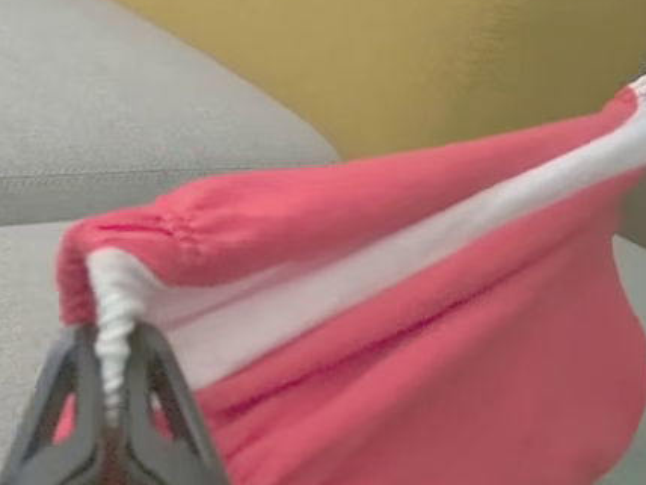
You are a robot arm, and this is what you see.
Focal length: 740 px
Which has the larger distance to the camera, the spot at pixel (35,293) or the spot at pixel (2,20)? -> the spot at pixel (2,20)
How far back from the lens is the spot at pixel (571,64)? -> 85.0 cm
Camera distance of the spot at pixel (347,49)? -> 87.2 cm
The spot at pixel (474,76) is how far from the camera? -> 80.2 cm
Checking: how far is the spot at pixel (358,121) from the spot at pixel (571,64)? -> 21.2 cm
Distance of the spot at pixel (580,68) from the lens? -> 86.3 cm
